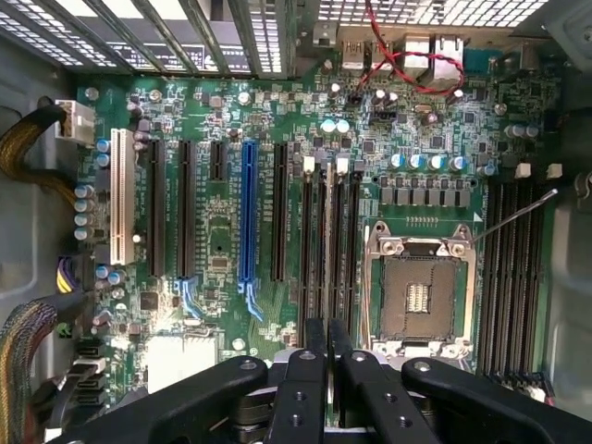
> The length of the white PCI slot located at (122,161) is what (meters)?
Roughly 0.082 m
